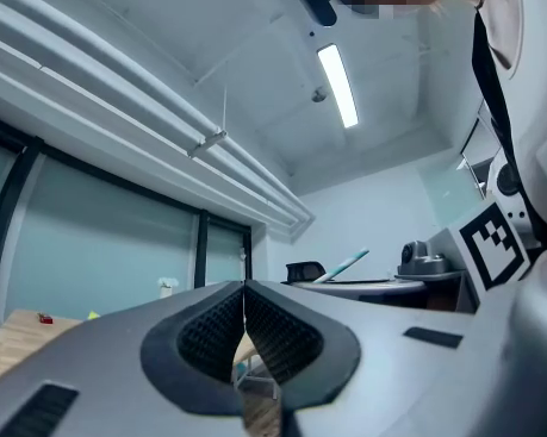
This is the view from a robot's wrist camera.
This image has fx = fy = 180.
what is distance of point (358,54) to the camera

1.66m

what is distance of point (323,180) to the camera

3.32m

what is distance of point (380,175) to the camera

2.86m

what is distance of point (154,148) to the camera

1.11m

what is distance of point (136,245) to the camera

1.20m

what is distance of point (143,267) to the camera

1.23m

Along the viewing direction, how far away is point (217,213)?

2.05m

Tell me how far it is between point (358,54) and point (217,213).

2.71m

